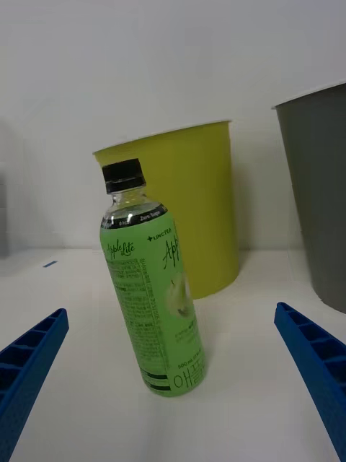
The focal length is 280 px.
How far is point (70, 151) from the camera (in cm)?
67.7
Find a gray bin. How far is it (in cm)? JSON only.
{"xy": [318, 203], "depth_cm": 28.0}
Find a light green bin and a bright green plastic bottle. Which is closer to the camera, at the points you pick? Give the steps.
Light green bin: at (193, 208), depth ≈ 35.9 cm
Bright green plastic bottle: at (152, 289), depth ≈ 21.9 cm
Comparison: 21.9 < 35.9
Closer to the camera: bright green plastic bottle
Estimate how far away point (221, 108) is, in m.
0.457
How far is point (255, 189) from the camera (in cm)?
48.7
